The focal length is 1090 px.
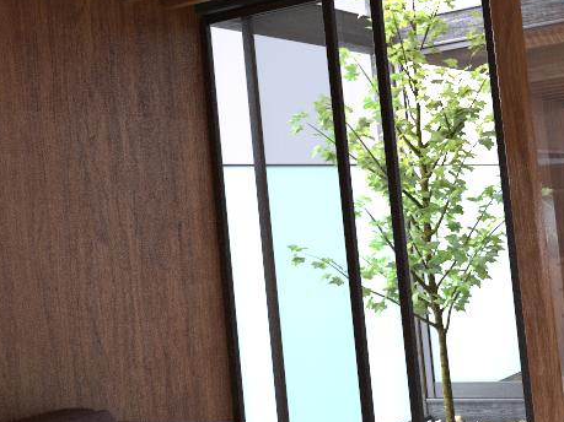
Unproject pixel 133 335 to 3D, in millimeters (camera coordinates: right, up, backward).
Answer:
(-650, -544, -4848)

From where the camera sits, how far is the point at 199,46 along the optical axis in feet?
17.8

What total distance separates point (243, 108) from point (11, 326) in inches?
64.8

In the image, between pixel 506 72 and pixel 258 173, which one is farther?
pixel 258 173

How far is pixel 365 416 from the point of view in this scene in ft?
16.4

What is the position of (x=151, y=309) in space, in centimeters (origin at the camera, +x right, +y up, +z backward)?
(-58, -44, -496)

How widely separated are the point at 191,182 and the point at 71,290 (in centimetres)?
96

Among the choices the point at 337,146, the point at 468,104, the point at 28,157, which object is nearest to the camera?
the point at 28,157

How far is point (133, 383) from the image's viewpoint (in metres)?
4.82

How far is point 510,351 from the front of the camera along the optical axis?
6.80 m

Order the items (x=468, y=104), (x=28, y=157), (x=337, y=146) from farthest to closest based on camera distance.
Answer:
(x=468, y=104), (x=337, y=146), (x=28, y=157)

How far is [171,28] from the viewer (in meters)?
5.25

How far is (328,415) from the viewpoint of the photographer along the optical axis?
5.11m

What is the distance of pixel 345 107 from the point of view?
16.6 ft

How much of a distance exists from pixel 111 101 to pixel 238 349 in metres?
1.39

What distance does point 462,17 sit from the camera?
6.88 meters

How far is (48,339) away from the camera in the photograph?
4434 millimetres

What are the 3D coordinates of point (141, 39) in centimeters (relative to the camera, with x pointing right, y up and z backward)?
(-65, 80, -506)

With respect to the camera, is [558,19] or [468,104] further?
[468,104]

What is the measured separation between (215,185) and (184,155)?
0.83ft

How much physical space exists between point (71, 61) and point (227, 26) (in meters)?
0.97

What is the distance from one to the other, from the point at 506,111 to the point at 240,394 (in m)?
1.94

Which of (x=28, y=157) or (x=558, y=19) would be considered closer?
(x=28, y=157)
